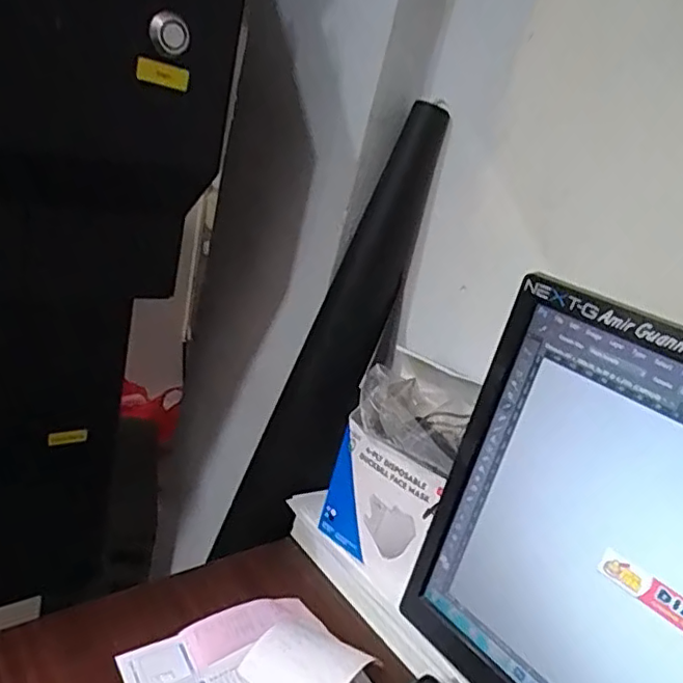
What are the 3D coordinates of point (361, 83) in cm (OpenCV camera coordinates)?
(1.9, -24.3, 57.1)

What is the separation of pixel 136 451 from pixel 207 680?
1.665 ft

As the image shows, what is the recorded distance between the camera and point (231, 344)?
4.115 feet

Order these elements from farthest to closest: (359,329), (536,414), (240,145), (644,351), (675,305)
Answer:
(240,145)
(359,329)
(675,305)
(536,414)
(644,351)

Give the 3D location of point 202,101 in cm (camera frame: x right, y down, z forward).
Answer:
(-12.3, -21.2, 53.5)

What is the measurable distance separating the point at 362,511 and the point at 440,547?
11.1cm

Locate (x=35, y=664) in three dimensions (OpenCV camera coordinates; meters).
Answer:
(-0.211, 0.223, 0.418)

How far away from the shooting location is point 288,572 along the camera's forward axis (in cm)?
58.2

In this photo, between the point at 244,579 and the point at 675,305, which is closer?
the point at 675,305

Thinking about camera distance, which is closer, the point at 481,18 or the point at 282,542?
the point at 481,18

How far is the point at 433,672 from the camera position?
1.574 ft

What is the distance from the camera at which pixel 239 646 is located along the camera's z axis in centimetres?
48.5

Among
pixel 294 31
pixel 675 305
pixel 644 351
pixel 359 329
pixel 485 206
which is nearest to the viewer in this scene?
pixel 644 351

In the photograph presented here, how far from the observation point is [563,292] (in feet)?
1.20

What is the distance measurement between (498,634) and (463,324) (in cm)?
26.5

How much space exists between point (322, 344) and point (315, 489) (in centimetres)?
15.4

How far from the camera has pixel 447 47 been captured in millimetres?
561

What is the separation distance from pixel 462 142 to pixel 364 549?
0.38 m

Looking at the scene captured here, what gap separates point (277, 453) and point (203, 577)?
0.15m

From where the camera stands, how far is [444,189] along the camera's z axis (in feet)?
1.89

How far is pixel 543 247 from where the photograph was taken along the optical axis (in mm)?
513

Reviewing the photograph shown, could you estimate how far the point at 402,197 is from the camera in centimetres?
57.9

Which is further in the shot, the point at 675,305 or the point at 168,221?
the point at 168,221
